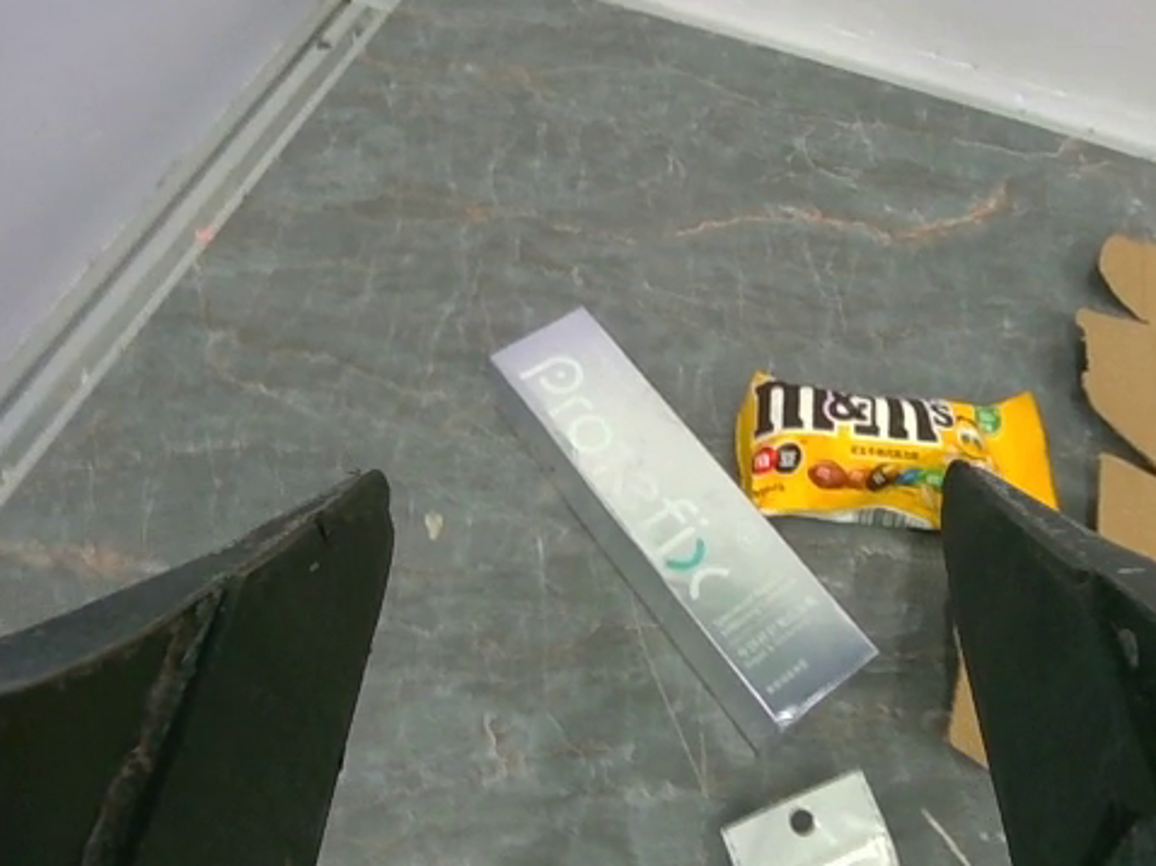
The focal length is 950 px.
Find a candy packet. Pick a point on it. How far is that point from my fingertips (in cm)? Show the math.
Where the fingertips would meet: at (662, 499), depth ~ 14.9 cm
Candy packet: at (888, 451), depth ~ 35.6 cm
Forward = object depth - fingertip depth = 35.6 - 14.9 = 20.7 cm
Right of the fingertips ~ 8.1 cm
Down from the fingertips ~ 0.9 cm
Total distance = sqrt(forward**2 + right**2 + down**2) = sqrt(20.7**2 + 8.1**2 + 0.9**2) = 22.2 cm
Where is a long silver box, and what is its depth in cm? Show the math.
Position in the image: (675, 543)
Opposite edges: (527, 338), (819, 702)
Size in pixels = sqrt((819 - 527)**2 + (702 - 338)**2) = 467 px
True size ~ 16.7 cm
Distance = focal length * true size / size in pixels = 950 * 16.7 / 467 = 34.0 cm
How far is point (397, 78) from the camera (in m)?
0.487
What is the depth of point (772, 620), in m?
0.310
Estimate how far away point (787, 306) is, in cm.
43.2
